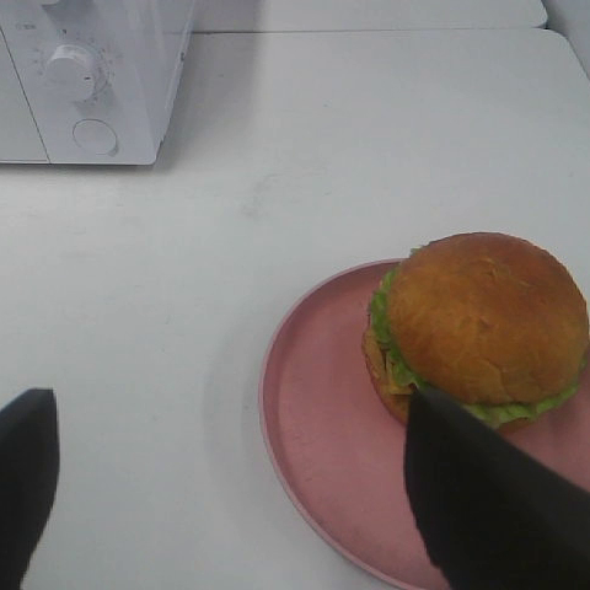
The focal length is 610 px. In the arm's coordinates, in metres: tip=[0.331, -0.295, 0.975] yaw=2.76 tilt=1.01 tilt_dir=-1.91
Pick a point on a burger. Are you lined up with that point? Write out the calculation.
Burger: at (482, 321)
Where the gripper would land if it went straight down: below the image
Error right in the image ~ 0.117 m
Error up in the image ~ 0.114 m
Image right, in the arm's axes = (cos(yaw), sin(yaw)) = (cos(2.76), sin(2.76)) = (-0.928, 0.372)
Image up, in the arm's axes = (-sin(yaw), cos(yaw)) = (-0.372, -0.928)
Move = error right * image right + error up * image up = 0.117 * (-0.928, 0.372) + 0.114 * (-0.372, -0.928) = (-0.151, -0.062) m
New position = tip + move = (0.331, -0.295) + (-0.151, -0.062) = (0.180, -0.357) m
Length of the move = sqrt((-0.151)**2 + (-0.062)**2) = 0.163 m
Lined up (within 0.02 m)? 0.163 >= 0.02, so no
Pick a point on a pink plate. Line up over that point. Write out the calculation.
Pink plate: at (332, 430)
Where the gripper would land if it went straight down: below the image
Error right in the image ~ 0.051 m
Error up in the image ~ 0.099 m
Image right, in the arm's axes = (cos(yaw), sin(yaw)) = (cos(2.76), sin(2.76)) = (-0.928, 0.372)
Image up, in the arm's axes = (-sin(yaw), cos(yaw)) = (-0.372, -0.928)
Move = error right * image right + error up * image up = 0.051 * (-0.928, 0.372) + 0.099 * (-0.372, -0.928) = (-0.084, -0.073) m
New position = tip + move = (0.331, -0.295) + (-0.084, -0.073) = (0.247, -0.368) m
Length of the move = sqrt((-0.084)**2 + (-0.073)**2) = 0.111 m
Lined up before the move (within 0.02 m)? 0.111 >= 0.02, so no
